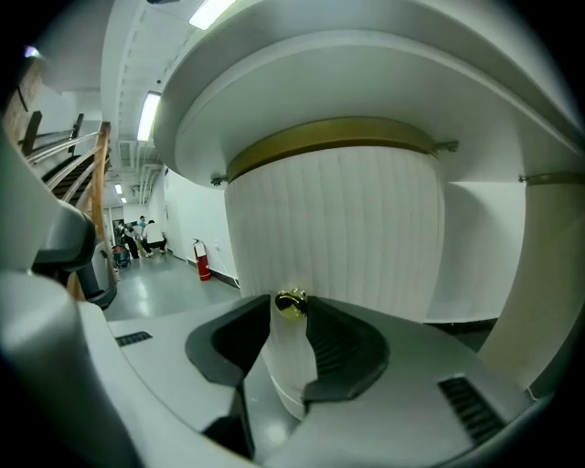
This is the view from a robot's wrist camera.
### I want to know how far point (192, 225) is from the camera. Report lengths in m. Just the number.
1.57

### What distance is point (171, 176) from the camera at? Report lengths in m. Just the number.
1.97

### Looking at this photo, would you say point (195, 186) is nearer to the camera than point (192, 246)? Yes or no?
Yes

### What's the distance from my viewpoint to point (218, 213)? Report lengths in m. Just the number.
1.17

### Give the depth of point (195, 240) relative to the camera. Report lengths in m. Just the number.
1.58

